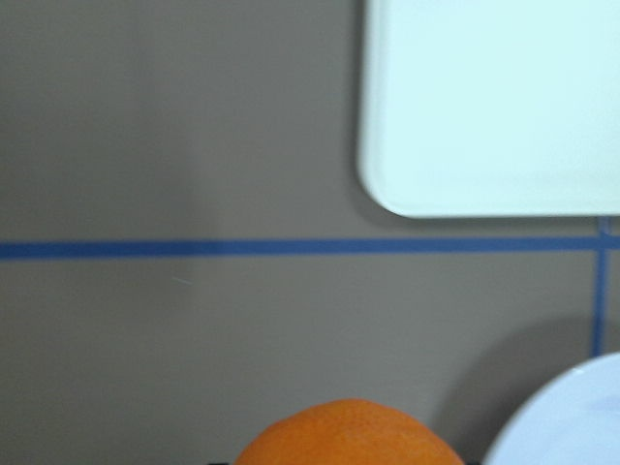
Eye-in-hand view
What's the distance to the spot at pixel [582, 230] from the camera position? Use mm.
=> 325 millimeters
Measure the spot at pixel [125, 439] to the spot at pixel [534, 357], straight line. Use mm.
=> 276 millimeters
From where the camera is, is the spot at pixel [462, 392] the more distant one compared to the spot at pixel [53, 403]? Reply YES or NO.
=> YES
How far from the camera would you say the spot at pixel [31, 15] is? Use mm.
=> 247 millimeters
